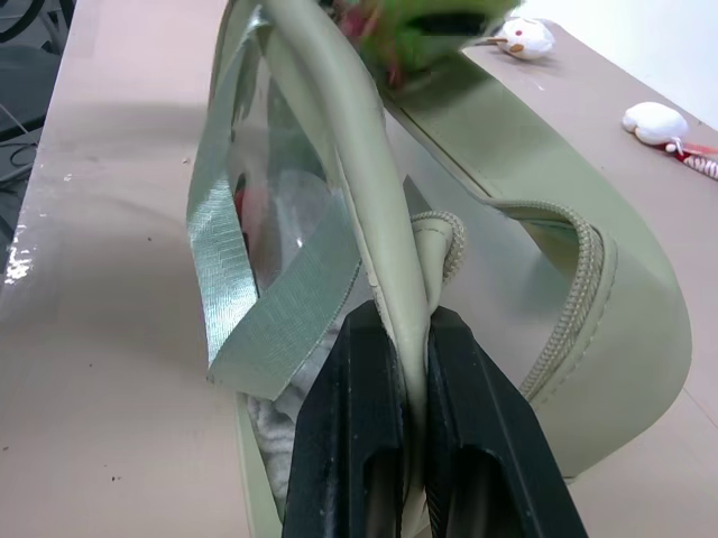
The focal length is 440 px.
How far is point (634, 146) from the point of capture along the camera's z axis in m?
0.51

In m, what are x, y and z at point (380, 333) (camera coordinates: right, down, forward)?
(0.005, 0.011, 0.075)

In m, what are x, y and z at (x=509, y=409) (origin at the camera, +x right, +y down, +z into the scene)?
(0.022, 0.020, 0.063)

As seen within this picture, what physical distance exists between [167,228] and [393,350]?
0.838ft

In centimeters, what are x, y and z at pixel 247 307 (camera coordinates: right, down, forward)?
(-3.8, 1.4, 16.1)

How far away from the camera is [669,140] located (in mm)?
506

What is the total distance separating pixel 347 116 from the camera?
0.300 feet

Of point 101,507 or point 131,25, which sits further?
point 131,25

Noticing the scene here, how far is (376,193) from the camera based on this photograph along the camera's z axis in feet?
0.28

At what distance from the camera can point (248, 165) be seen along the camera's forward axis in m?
0.18

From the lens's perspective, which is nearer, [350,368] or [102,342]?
[350,368]

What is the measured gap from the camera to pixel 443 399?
63 millimetres

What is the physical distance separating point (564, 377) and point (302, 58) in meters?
0.09

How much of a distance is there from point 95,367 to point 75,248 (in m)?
0.09

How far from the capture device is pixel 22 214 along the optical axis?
274mm

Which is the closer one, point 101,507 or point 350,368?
point 350,368

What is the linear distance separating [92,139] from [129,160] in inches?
1.54

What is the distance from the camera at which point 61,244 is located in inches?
10.39

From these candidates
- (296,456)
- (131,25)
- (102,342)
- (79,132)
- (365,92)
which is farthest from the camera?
(131,25)

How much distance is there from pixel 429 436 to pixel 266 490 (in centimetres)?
14.7

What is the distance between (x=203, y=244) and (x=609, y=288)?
147mm

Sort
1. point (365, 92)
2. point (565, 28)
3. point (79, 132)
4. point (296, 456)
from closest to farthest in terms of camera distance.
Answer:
point (296, 456), point (365, 92), point (79, 132), point (565, 28)

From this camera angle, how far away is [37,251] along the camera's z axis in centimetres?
25.7
